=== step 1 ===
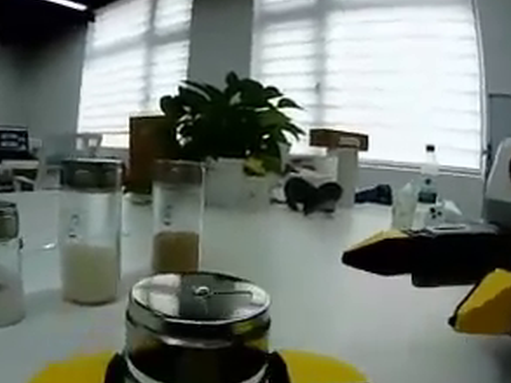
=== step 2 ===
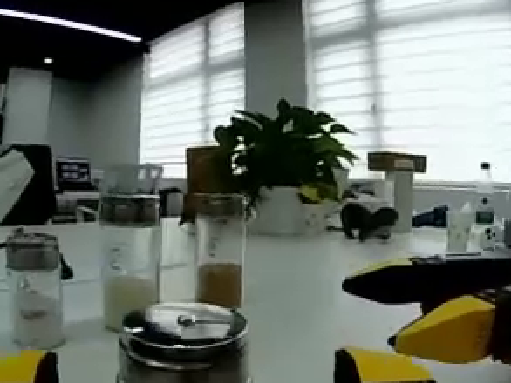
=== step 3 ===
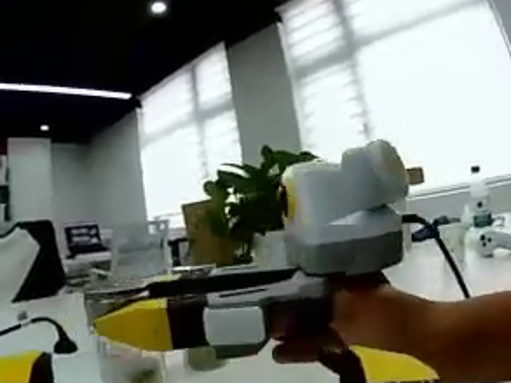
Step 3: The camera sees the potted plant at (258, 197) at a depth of 100 centimeters.
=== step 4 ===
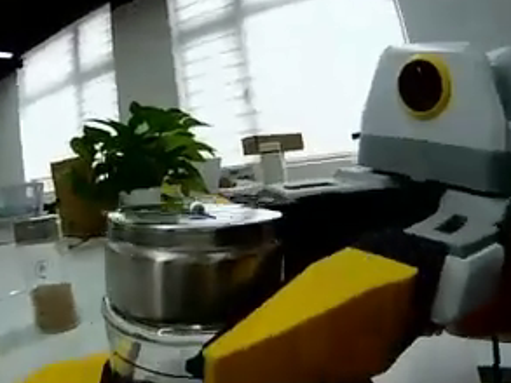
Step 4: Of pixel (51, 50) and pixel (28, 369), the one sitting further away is pixel (51, 50).
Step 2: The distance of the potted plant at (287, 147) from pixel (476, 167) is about 167 centimeters.
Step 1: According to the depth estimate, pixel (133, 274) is 37 centimeters from the camera.
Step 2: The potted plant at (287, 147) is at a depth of 95 centimeters.
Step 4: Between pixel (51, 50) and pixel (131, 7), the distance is 125 centimeters.
